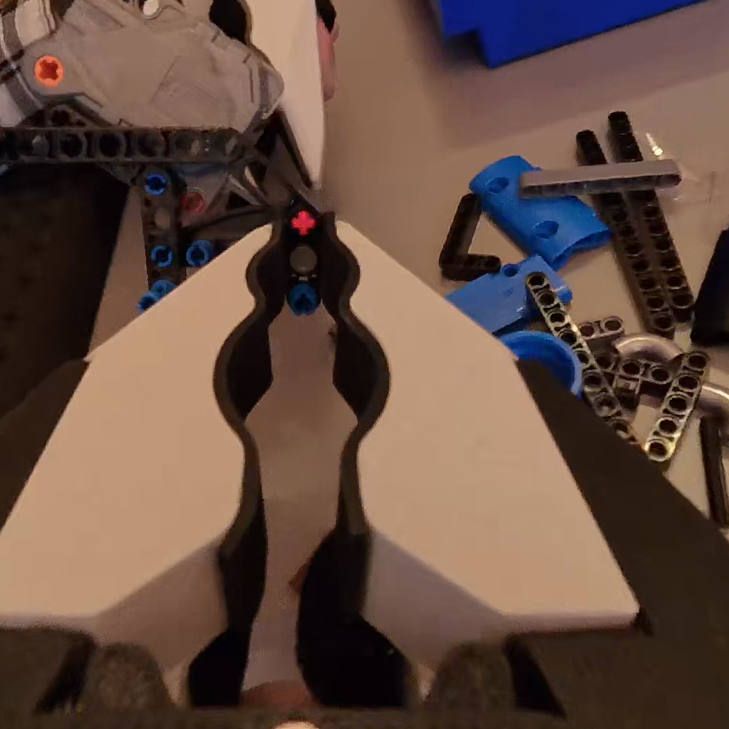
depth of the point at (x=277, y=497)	9.1 inches
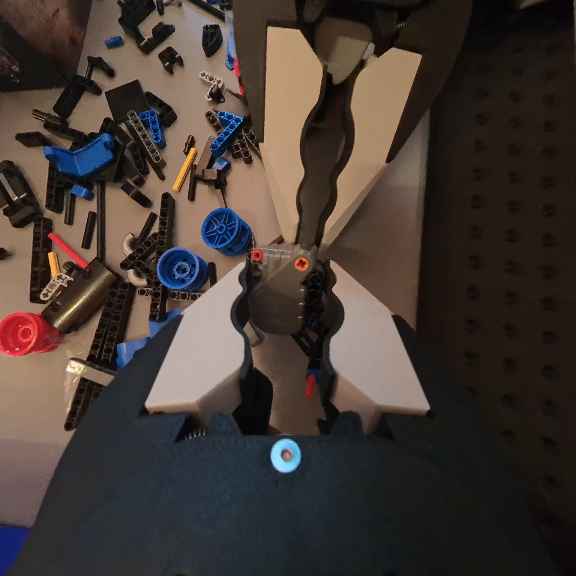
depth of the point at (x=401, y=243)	7.4 inches
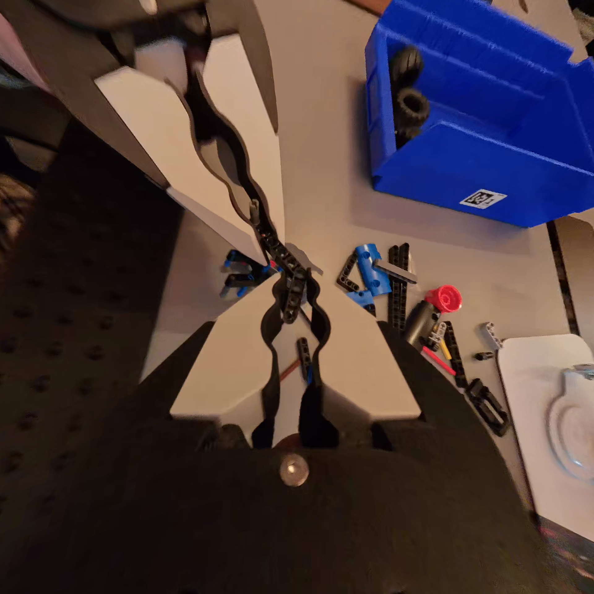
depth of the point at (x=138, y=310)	7.3 inches
